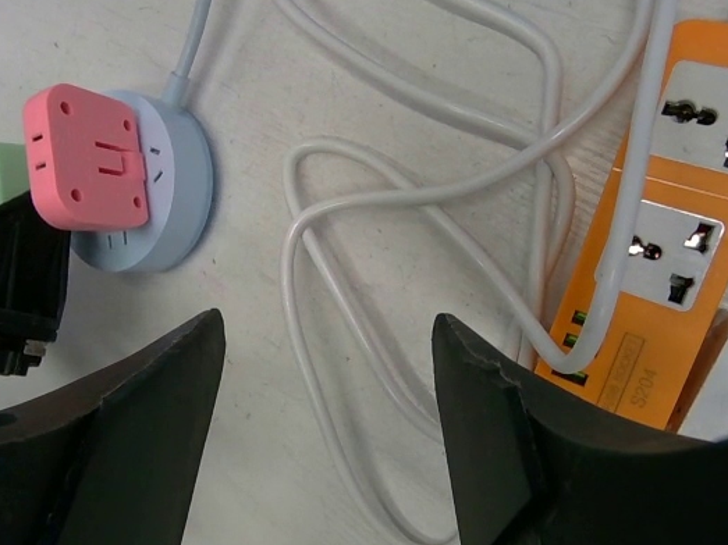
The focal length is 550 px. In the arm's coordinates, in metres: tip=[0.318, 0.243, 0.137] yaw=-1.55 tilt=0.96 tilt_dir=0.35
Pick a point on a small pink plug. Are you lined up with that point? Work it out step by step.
Small pink plug: pixel (81, 132)
Where the gripper would land if it went straight down: (441, 301)
Error right in the picture ≈ -0.147 m
Error up in the picture ≈ 0.075 m
Picture right, in the arm's axes = (cos(yaw), sin(yaw)) = (cos(-1.55), sin(-1.55)) = (0.021, -1.000)
Picture up, in the arm's axes = (-sin(yaw), cos(yaw)) = (1.000, 0.021)
Move = error right · picture right + error up · picture up = -0.147 · (0.021, -1.000) + 0.075 · (1.000, 0.021) = (0.072, 0.149) m
Goal = tip + move = (0.318, 0.243) + (0.072, 0.149) = (0.390, 0.392) m
Distance to move = √(0.072² + 0.149²) = 0.165 m
Lined up (within 0.02 m)? 0.165 ≥ 0.02, so no
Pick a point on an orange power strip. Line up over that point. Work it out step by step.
Orange power strip: pixel (725, 117)
Where the gripper would land if it went straight down: (441, 301)
Error right in the picture ≈ 0.107 m
Error up in the picture ≈ 0.069 m
Picture right, in the arm's axes = (cos(yaw), sin(yaw)) = (cos(-1.55), sin(-1.55)) = (0.021, -1.000)
Picture up, in the arm's axes = (-sin(yaw), cos(yaw)) = (1.000, 0.021)
Move = error right · picture right + error up · picture up = 0.107 · (0.021, -1.000) + 0.069 · (1.000, 0.021) = (0.071, -0.106) m
Goal = tip + move = (0.318, 0.243) + (0.071, -0.106) = (0.389, 0.137) m
Distance to move = √(0.071² + (-0.106)²) = 0.128 m
Lined up already (within 0.02 m)? 0.128 ≥ 0.02, so no
